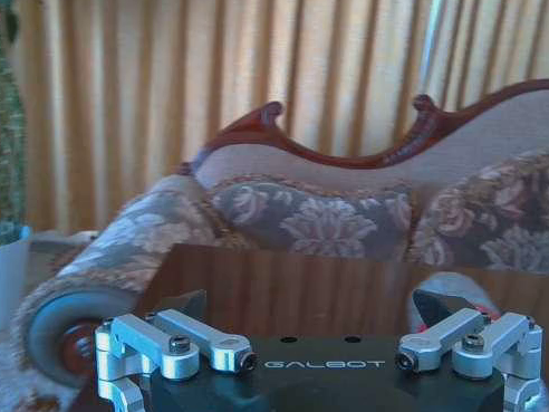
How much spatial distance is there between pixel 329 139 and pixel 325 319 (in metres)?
1.866

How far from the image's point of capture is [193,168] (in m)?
1.654

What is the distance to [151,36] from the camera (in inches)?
81.31

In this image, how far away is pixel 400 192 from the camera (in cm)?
149.9

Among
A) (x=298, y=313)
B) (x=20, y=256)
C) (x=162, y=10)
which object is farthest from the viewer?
(x=162, y=10)

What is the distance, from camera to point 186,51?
6.869ft

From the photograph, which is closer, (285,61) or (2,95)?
(2,95)

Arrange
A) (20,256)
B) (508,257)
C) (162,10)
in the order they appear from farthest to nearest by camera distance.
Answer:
(162,10) → (20,256) → (508,257)

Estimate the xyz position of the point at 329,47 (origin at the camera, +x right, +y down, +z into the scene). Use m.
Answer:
(0.262, -0.750, 2.052)

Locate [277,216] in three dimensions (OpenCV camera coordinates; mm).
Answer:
(10, 32, 1417)

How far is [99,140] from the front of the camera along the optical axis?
7.170 feet

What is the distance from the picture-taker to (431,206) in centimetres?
148.7

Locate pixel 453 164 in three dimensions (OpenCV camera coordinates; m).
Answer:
(0.671, -0.155, 1.617)

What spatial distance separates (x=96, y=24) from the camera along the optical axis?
2034mm

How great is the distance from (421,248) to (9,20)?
1.658 metres

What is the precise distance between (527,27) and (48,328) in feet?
7.619

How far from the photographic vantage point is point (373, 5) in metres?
2.002

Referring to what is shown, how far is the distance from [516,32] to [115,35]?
1.918 m

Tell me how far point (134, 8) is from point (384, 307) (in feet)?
6.663

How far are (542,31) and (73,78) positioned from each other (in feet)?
7.481

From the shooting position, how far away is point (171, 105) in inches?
85.60

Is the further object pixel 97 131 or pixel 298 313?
pixel 97 131

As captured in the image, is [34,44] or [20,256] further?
[34,44]
